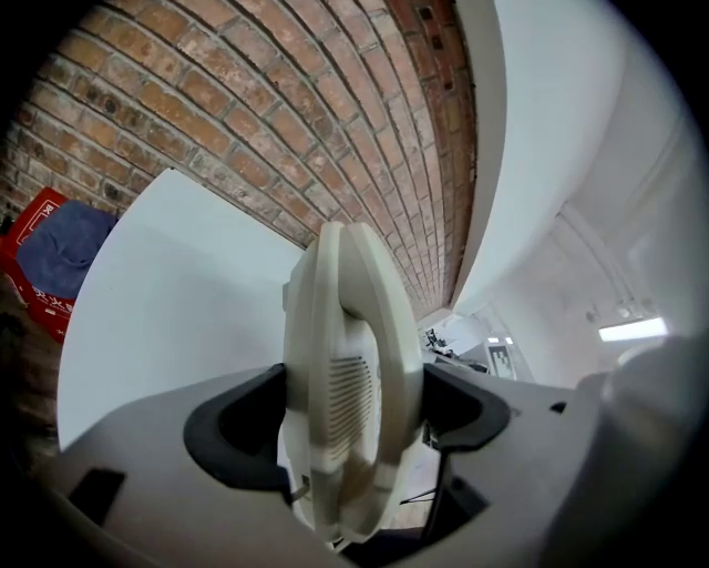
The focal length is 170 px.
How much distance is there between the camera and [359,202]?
1.572 ft

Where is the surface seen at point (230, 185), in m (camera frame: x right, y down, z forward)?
(-0.276, -0.223, 0.293)

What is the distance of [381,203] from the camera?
51.2cm

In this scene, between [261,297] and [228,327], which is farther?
[261,297]

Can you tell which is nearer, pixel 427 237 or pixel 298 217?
pixel 298 217

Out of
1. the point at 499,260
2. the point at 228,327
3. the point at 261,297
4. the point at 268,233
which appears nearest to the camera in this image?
the point at 228,327

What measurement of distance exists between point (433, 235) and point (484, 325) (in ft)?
15.078

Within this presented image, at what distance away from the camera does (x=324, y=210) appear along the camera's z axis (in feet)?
1.494

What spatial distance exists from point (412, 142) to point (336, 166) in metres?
0.227

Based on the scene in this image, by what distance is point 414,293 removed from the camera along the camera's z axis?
1.443 m

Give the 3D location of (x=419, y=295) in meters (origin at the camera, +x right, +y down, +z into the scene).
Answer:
(0.631, 0.103, 1.554)

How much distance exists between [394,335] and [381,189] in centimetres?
50.2

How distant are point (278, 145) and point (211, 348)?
0.388 meters

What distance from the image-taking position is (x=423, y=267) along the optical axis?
105.9 cm

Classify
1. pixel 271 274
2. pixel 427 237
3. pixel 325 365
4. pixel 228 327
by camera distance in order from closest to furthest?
1. pixel 325 365
2. pixel 228 327
3. pixel 271 274
4. pixel 427 237

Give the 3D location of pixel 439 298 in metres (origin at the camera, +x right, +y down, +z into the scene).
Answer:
(1.114, 0.183, 2.047)

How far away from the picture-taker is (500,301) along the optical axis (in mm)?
2513

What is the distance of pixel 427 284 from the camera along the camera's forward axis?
1375 mm

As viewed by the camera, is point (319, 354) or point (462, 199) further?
point (462, 199)

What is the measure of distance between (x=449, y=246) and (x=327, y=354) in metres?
1.087

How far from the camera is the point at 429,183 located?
0.504 m

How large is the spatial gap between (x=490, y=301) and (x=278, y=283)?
355.4cm

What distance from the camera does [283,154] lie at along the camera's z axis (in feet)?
0.962
